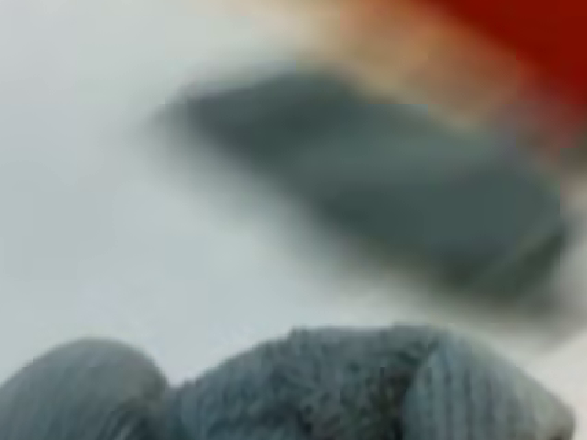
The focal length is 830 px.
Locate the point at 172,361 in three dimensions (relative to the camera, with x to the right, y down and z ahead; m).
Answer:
(-0.056, 0.065, 0.386)

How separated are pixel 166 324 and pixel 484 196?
0.634ft

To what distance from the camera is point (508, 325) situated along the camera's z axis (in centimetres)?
46.5

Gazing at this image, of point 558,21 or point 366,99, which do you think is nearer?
point 366,99

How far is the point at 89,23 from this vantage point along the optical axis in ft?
1.46

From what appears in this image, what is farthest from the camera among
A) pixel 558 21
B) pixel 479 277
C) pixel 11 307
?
pixel 558 21

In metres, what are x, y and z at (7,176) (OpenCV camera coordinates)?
(-0.130, -0.020, 0.397)

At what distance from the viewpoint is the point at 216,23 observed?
0.47 meters

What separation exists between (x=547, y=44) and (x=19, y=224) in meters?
0.55

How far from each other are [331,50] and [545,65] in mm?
362

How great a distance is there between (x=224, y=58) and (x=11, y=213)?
0.476 ft

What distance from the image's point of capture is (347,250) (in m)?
0.45

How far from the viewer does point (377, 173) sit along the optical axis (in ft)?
1.51

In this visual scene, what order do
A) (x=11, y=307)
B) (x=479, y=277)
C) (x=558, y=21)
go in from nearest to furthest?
(x=11, y=307) → (x=479, y=277) → (x=558, y=21)

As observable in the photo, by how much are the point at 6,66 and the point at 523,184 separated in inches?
11.00

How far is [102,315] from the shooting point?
38.5 centimetres

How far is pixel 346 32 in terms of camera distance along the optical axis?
0.50 meters

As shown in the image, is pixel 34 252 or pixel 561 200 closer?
pixel 34 252

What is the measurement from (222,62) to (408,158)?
0.11m

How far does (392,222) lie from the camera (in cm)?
45.6

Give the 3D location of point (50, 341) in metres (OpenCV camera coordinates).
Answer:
(-0.106, 0.054, 0.371)

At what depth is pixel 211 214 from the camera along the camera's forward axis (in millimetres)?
426
